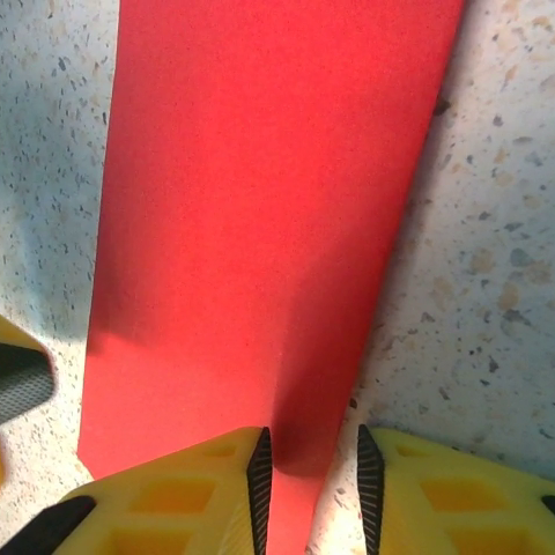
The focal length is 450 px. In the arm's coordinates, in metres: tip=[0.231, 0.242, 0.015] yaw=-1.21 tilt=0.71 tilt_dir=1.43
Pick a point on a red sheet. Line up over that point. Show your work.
Red sheet: at (268, 127)
Spot straight below the gripper: (328, 441)
Gap right in the picture ≈ -0.014 m
Gap up in the picture ≈ 0.066 m
Picture right, in the arm's axes = (cos(yaw), sin(yaw)) = (cos(-1.21), sin(-1.21)) = (0.353, -0.936)
Picture up, in the arm's axes = (-sin(yaw), cos(yaw)) = (0.936, 0.353)
Move = gap right × picture right + gap up × picture up = -0.014 × (0.353, -0.936) + 0.066 × (0.936, 0.353) = (0.057, 0.036) m
Goal = tip + move = (0.231, 0.242) + (0.057, 0.036) = (0.288, 0.278) m
Length of the move = √(0.057² + 0.036²) = 0.067 m
Lined up before moving (within 0.02 m)? 0.067 ≥ 0.02, so no
